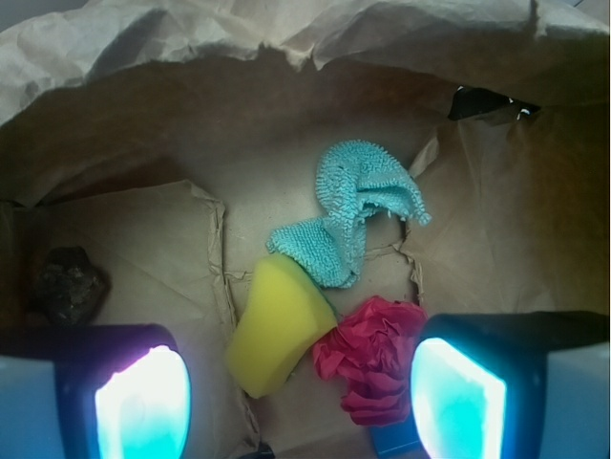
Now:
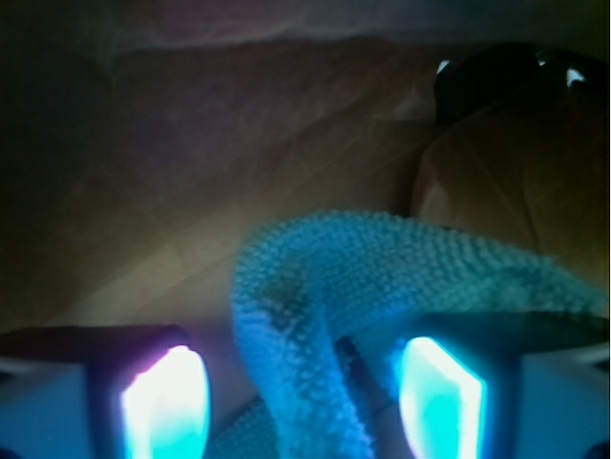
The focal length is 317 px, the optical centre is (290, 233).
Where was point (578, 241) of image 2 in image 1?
[503, 202]
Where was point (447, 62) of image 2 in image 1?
[462, 87]
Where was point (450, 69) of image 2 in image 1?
[463, 91]
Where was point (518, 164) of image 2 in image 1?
[483, 151]
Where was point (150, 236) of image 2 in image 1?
[289, 125]
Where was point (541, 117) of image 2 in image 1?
[501, 129]
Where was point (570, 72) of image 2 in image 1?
[523, 109]
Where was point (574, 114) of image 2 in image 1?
[518, 131]
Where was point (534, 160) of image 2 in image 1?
[491, 151]
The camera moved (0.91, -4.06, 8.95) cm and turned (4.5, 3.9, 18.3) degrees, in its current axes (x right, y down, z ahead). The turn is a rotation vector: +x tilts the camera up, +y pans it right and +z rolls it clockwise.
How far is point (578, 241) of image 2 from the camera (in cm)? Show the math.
Same point in image 1: (503, 202)
Lens distortion: too large to triangulate
Depth by eye ≈ 8.9 cm
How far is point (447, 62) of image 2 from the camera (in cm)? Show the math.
Same point in image 1: (462, 87)
Lens distortion: too large to triangulate
Depth by eye ≈ 8.8 cm
